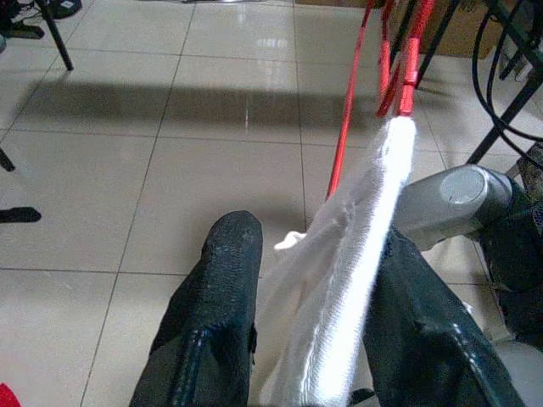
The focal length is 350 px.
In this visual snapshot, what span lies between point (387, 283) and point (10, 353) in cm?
106.1

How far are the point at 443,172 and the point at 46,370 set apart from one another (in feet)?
3.127

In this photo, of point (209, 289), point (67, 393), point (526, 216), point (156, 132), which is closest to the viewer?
point (209, 289)

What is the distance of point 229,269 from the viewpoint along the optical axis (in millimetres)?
70

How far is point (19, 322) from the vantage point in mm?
862

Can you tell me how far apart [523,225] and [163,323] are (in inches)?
14.28

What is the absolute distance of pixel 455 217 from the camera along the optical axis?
0.379 m

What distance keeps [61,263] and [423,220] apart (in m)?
0.948

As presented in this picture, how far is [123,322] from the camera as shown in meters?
0.886

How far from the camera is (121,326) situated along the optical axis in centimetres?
88.2

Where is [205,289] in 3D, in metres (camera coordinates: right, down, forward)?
(-0.013, 0.016, 0.065)

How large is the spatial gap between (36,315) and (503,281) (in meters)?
1.016

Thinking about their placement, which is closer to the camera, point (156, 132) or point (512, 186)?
point (512, 186)

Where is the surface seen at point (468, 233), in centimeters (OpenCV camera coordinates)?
(22.3, 3.5, 39.0)

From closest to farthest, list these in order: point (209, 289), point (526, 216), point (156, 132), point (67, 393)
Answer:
1. point (209, 289)
2. point (526, 216)
3. point (67, 393)
4. point (156, 132)

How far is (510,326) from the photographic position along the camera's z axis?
33.3 cm

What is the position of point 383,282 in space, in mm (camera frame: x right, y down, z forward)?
(23, 16, 70)

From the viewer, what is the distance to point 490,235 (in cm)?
35.1

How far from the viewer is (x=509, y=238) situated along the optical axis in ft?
1.079

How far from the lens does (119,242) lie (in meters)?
0.991

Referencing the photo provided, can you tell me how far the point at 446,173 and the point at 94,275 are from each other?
911mm

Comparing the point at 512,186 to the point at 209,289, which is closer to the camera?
the point at 209,289

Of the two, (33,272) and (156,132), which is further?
(156,132)
